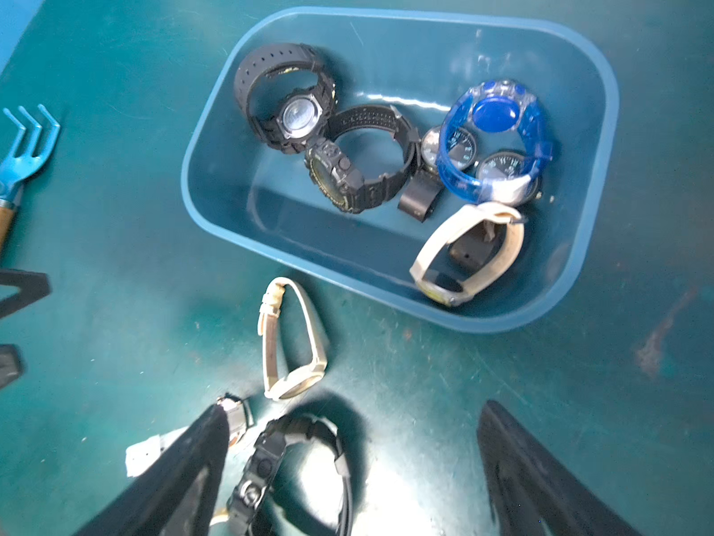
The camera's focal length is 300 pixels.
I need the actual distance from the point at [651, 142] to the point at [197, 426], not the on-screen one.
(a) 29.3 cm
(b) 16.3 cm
(a) 29.3 cm
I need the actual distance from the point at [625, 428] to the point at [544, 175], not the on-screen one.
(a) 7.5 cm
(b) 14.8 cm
(b) 14.8 cm
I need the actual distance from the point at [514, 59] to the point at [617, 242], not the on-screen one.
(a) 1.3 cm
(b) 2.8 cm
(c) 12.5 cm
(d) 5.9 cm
(c) 12.5 cm
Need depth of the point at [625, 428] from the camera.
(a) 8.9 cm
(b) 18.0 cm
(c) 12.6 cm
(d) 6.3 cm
(b) 18.0 cm
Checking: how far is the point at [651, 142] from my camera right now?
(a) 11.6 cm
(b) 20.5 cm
(b) 20.5 cm
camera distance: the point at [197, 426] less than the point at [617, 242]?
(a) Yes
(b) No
(a) Yes
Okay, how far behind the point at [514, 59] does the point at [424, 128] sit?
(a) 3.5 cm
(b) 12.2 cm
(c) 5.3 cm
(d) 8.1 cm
(c) 5.3 cm
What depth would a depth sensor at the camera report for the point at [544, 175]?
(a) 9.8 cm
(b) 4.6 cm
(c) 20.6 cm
(c) 20.6 cm
